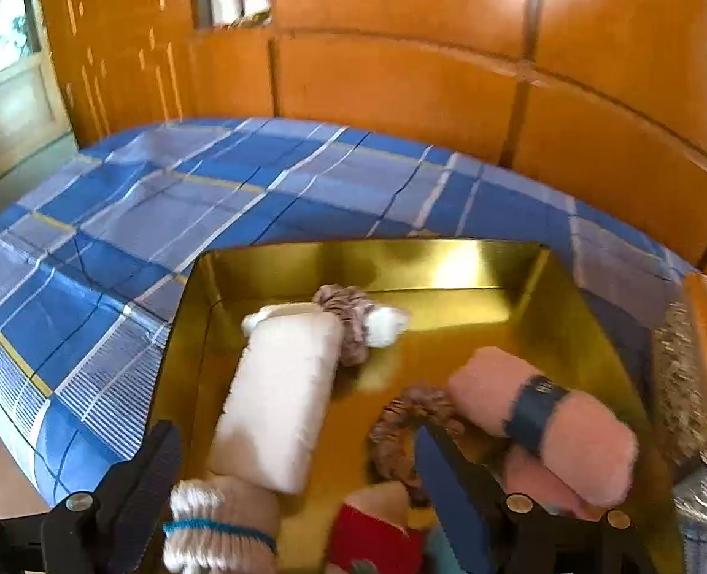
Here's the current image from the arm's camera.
**The shiny gold metal box at (590,325) is how far from the camera, in centimeters?**
23.0 centimetres

**Tell me the distance from the camera to the grey-brown scrunchie at (344,313). (in centimeters)**
21.9 centimetres

**Between the blue strap at (540,419) and the point at (267,205), what's closest to the camera?**
The blue strap at (540,419)

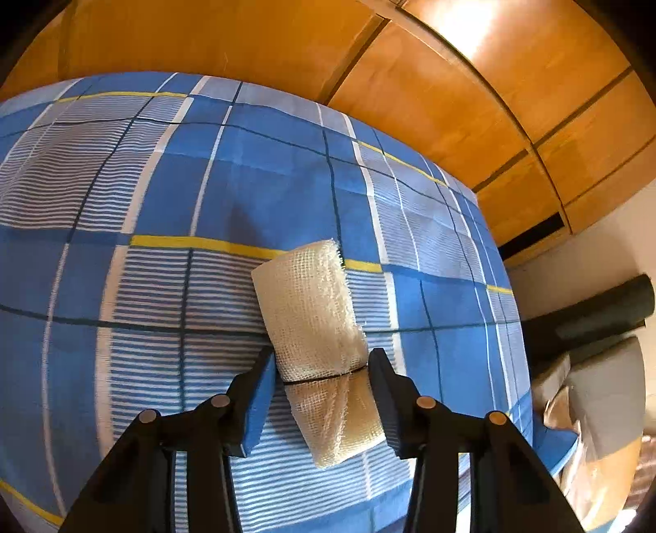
**The checked bedsheet at (164,185) is how far from the camera, in centimeters?**
12.6 centimetres

**Tell me the distance from the camera to the gauze roll at (316,324). (in centimeters)**
11.5 centimetres

**Between the point at (400,122) and the point at (175,133), what's closest to the camera?**
The point at (175,133)

